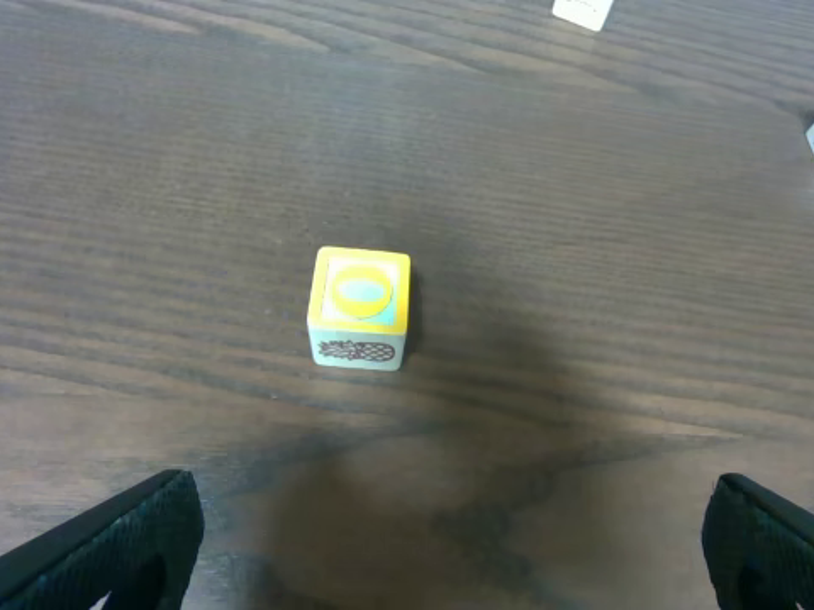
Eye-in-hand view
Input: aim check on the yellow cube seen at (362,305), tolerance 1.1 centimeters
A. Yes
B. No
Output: B. No
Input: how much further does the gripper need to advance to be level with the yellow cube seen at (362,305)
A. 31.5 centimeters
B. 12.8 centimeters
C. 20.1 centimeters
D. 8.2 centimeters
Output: D. 8.2 centimeters
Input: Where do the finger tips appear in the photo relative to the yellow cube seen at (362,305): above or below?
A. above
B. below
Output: B. below
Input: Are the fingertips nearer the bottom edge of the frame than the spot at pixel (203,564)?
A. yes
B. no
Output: B. no
